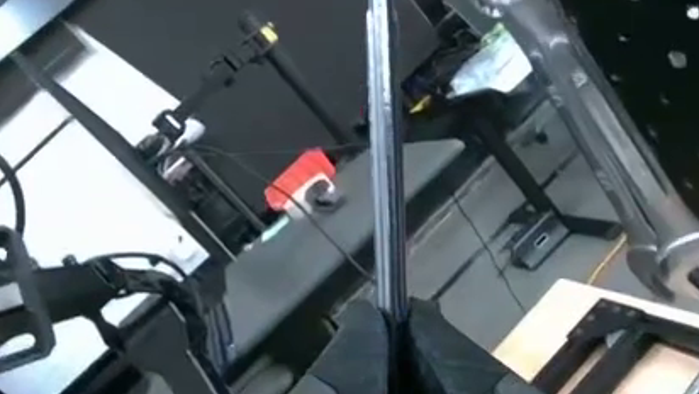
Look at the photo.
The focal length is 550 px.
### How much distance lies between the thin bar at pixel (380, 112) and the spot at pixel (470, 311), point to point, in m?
I get 2.47 m.

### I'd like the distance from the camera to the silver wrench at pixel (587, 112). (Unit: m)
Looks like 0.15 m.

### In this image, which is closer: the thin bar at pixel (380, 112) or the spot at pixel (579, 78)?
The thin bar at pixel (380, 112) is closer to the camera.

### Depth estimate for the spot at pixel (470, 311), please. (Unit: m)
Maybe 2.44 m.

